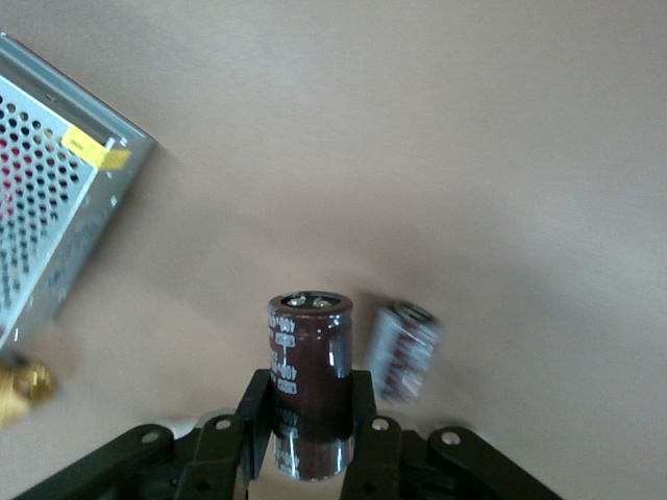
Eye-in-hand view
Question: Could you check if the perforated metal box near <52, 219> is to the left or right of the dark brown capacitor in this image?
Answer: left

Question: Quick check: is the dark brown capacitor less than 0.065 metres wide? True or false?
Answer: true

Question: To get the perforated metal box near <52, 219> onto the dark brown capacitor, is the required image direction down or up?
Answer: down

